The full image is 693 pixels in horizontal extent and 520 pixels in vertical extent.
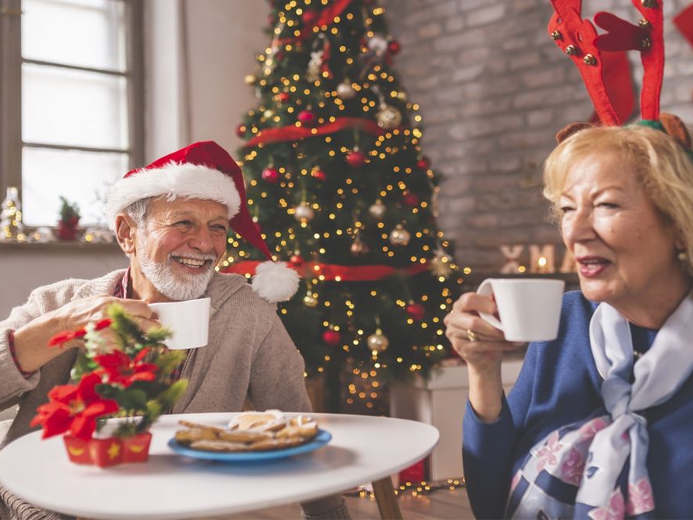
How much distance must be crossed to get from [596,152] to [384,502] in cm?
66

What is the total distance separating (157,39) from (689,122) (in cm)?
266

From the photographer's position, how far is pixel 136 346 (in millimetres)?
1123

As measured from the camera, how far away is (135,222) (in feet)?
6.24

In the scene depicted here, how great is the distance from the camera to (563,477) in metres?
1.21

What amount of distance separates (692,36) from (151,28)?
8.74 feet

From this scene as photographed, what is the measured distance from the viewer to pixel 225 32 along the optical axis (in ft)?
14.0

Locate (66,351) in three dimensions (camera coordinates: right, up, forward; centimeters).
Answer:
(-57, -19, 166)

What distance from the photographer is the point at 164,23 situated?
4.14m

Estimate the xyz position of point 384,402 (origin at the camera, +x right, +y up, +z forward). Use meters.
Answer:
(0.18, -0.67, 3.77)

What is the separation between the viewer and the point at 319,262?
3348 millimetres

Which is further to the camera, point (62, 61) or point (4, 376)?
point (62, 61)

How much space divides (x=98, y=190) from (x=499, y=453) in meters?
3.18

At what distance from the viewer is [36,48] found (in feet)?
12.7

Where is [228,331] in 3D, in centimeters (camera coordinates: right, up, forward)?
(-26, -16, 179)

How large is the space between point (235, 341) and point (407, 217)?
5.73 feet

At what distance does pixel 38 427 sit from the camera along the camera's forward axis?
165 cm

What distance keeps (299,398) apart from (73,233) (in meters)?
2.30

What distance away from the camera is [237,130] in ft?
12.0

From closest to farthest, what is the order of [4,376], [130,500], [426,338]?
1. [130,500]
2. [4,376]
3. [426,338]

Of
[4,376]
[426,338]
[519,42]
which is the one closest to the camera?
[4,376]

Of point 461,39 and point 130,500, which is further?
point 461,39

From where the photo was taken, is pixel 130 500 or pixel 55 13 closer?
pixel 130 500
